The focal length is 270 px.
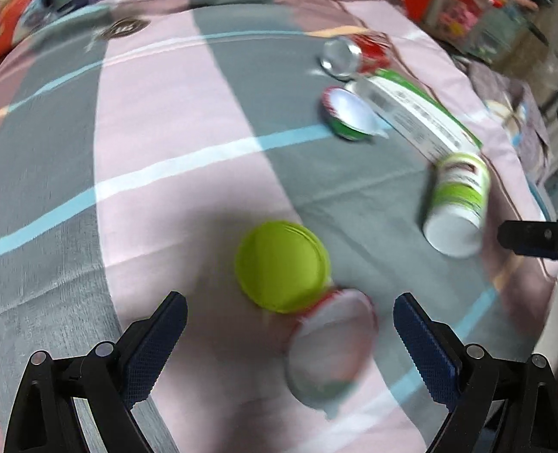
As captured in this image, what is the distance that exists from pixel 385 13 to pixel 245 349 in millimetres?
589

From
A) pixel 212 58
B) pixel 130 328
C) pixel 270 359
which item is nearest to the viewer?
pixel 130 328

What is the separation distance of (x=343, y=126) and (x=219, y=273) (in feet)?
0.48

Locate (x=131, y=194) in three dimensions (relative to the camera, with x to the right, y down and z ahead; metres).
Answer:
(-0.103, -0.022, 0.163)

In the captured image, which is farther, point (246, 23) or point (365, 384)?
point (246, 23)

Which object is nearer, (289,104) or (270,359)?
(270,359)

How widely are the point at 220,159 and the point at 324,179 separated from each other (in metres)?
0.08

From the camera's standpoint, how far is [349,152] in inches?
8.60

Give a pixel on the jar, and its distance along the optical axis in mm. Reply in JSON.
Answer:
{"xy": [460, 203], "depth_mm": 162}

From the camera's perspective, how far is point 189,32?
27.4cm

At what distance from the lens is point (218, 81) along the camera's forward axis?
231mm

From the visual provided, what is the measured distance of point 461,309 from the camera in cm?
17.3

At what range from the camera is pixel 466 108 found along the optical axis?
32.1 cm

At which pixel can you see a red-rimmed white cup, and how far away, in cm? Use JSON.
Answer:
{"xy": [331, 353], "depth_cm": 13.2}

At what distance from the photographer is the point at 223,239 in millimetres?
163

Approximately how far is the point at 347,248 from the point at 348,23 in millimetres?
409

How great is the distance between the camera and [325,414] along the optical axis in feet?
0.41

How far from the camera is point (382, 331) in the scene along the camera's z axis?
156 millimetres

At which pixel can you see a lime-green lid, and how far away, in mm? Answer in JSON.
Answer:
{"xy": [282, 272], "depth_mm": 157}

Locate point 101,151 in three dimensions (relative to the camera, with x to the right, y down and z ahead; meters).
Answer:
(-0.144, -0.060, 0.173)
